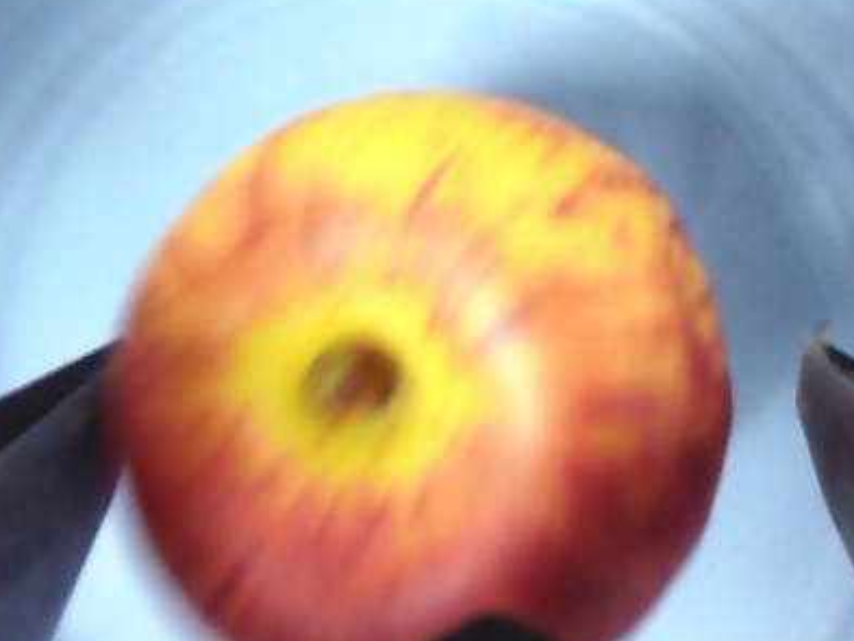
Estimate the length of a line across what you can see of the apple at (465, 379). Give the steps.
Actual size ≈ 6.3 cm
Endpoints: (122, 452), (717, 326)
Apparent size = √((717 - 122)² + (452 - 326)²) = 608 px
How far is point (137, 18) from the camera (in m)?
0.18
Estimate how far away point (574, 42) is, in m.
0.17
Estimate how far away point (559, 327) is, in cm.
9.2
